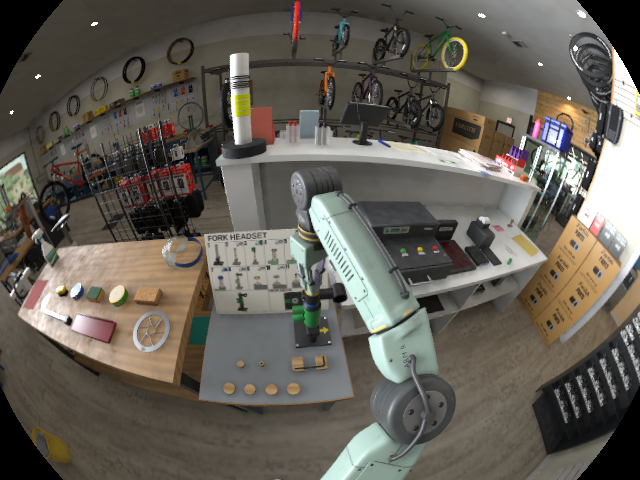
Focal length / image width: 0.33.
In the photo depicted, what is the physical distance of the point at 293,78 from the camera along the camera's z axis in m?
3.580

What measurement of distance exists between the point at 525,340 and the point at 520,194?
1.416 metres

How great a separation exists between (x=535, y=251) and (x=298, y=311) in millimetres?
1858

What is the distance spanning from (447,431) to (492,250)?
4.120ft

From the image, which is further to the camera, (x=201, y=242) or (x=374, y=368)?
(x=374, y=368)

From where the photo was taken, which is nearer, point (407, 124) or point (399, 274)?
point (399, 274)

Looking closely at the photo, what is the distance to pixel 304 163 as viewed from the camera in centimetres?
117.3

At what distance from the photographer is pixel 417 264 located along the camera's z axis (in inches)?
32.41

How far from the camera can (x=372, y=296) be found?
9.52 inches

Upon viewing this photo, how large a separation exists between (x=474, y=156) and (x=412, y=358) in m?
1.602

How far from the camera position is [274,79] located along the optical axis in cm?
353.5

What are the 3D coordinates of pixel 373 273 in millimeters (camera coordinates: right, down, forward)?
(65, 41, 250)

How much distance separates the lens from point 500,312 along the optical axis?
58.57 inches

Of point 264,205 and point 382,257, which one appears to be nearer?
point 382,257

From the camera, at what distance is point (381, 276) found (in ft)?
0.820

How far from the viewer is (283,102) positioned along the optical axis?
390.3cm

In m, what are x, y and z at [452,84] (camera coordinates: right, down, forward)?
(4.682, -5.495, 5.007)

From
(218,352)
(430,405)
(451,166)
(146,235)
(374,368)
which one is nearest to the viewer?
(430,405)

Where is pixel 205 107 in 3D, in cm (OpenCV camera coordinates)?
(-195.0, -225.6, 274.6)

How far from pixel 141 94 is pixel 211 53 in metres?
1.867

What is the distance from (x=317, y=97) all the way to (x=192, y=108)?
2.873m

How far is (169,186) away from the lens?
1.206 meters

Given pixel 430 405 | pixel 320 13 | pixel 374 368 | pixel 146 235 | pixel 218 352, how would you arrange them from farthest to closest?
1. pixel 320 13
2. pixel 146 235
3. pixel 374 368
4. pixel 218 352
5. pixel 430 405
